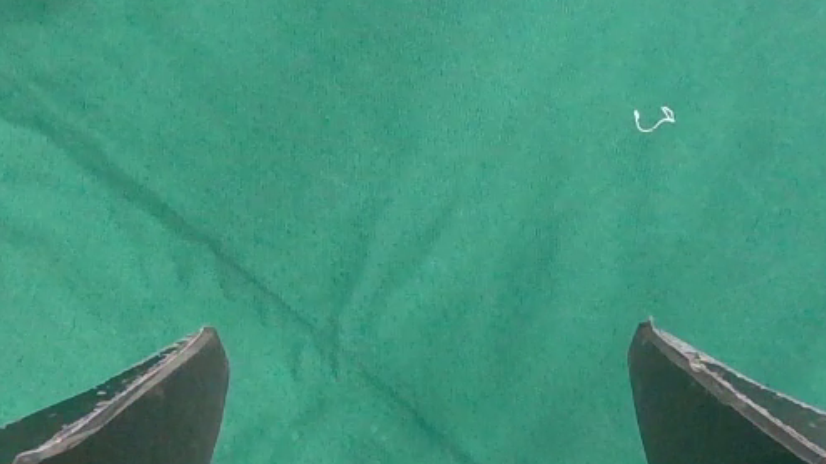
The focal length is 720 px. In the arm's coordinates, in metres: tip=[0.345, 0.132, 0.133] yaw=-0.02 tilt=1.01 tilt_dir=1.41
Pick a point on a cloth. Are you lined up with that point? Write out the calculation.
Cloth: at (252, 119)
Where the gripper would land if lowered straight down: (358, 345)
Error right in the image ≈ -0.041 m
Error up in the image ≈ 0.083 m
Image right, in the arm's axes = (cos(yaw), sin(yaw)) = (cos(-0.02), sin(-0.02)) = (1.000, -0.020)
Image up, in the arm's axes = (-sin(yaw), cos(yaw)) = (0.020, 1.000)
Move = error right × image right + error up × image up = -0.041 × (1.000, -0.020) + 0.083 × (0.020, 1.000) = (-0.039, 0.084) m
New position = tip + move = (0.345, 0.132) + (-0.039, 0.084) = (0.306, 0.216) m
Length of the move = √((-0.039)² + 0.084²) = 0.093 m
Lined up (within 0.02 m)? 0.093 ≥ 0.02, so no
